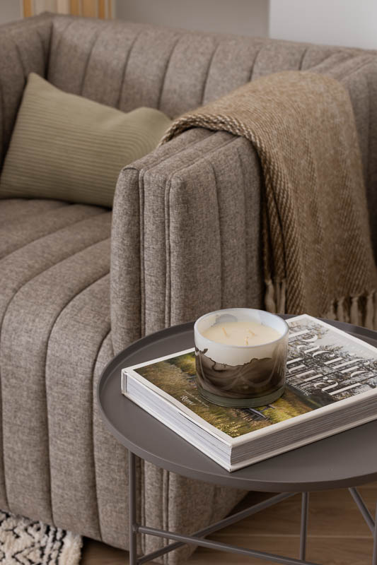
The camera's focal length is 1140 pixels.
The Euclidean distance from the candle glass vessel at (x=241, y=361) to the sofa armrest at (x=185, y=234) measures 0.36 meters.
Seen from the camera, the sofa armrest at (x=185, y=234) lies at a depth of 1.64 meters.
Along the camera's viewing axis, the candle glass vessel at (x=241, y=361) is 1.33 meters out.
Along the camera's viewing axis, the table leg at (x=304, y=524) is 1.74 meters out.
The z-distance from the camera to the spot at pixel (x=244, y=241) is 1.80 meters.
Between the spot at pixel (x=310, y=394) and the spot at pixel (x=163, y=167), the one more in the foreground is the spot at pixel (x=310, y=394).
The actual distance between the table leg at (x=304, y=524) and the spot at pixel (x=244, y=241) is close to 0.45 meters.
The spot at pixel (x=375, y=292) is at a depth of 2.22 meters.
